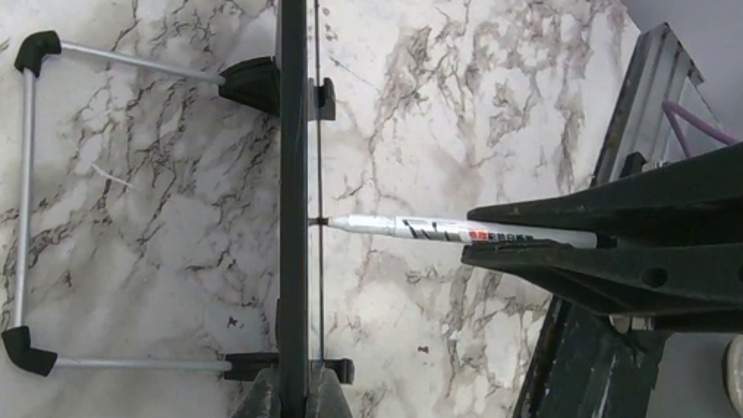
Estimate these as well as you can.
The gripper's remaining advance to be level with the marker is 123 millimeters.
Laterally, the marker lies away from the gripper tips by 39 millimeters right.
